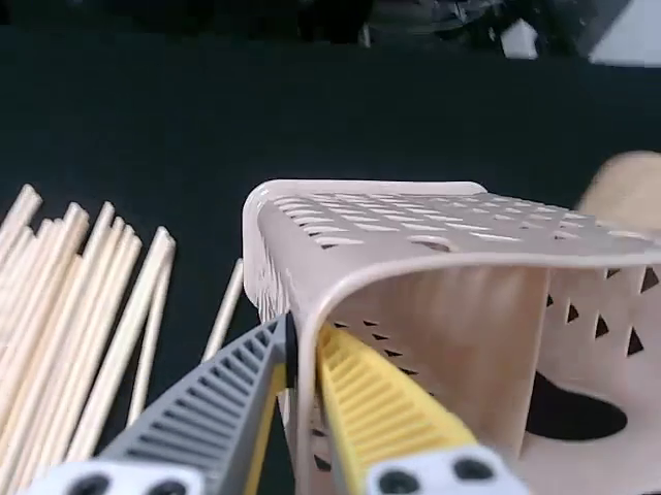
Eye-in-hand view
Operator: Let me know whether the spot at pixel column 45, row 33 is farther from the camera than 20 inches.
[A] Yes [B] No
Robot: [B] No
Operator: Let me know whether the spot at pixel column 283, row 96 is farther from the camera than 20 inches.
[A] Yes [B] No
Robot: [B] No
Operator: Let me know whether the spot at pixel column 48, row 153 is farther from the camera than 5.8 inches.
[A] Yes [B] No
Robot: [A] Yes
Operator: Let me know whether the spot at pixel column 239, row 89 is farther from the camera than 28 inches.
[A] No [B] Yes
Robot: [A] No
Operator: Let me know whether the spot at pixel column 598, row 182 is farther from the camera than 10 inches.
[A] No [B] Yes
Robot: [B] Yes
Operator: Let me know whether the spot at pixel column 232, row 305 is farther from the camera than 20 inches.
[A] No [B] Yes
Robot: [A] No
